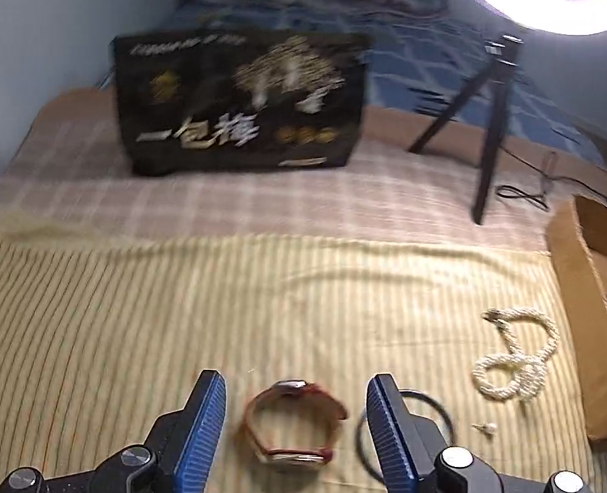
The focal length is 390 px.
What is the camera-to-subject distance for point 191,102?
325 mm

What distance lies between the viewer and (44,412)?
197 millimetres

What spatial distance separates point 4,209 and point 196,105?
218 mm

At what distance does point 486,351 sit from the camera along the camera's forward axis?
28.1 cm

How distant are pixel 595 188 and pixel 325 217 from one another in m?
0.494

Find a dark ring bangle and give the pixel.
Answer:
(422, 398)

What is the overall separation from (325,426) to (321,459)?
0.109 feet

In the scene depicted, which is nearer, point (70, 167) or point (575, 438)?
point (575, 438)

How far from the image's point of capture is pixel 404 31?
923 mm

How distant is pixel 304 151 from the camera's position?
1.253ft

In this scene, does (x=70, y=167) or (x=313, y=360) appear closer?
(x=313, y=360)

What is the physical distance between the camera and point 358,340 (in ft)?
0.900

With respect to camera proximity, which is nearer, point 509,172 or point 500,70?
point 500,70

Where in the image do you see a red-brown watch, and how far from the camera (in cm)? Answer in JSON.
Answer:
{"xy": [292, 429], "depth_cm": 22.4}

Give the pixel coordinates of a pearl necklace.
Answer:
[519, 359]

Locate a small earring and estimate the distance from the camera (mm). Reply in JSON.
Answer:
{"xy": [484, 427], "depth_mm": 235}

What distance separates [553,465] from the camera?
21.7 centimetres

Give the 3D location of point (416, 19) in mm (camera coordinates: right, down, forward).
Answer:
(318, -648, 940)

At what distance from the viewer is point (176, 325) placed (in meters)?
0.259

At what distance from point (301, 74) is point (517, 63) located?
217 millimetres

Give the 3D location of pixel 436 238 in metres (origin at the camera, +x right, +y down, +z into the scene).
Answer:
(0.126, -0.009, 0.358)
